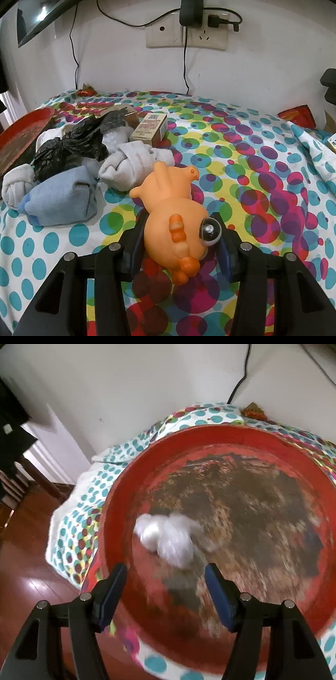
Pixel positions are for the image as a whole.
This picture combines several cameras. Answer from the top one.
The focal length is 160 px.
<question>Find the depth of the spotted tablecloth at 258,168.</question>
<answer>That's 17 cm.</answer>
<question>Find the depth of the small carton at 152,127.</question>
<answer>That's 19 cm.</answer>
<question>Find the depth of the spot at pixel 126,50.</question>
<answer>That's 30 cm.</answer>
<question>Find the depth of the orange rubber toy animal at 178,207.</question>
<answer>That's 9 cm.</answer>
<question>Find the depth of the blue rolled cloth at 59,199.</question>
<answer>That's 11 cm.</answer>
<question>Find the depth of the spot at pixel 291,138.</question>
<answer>That's 21 cm.</answer>
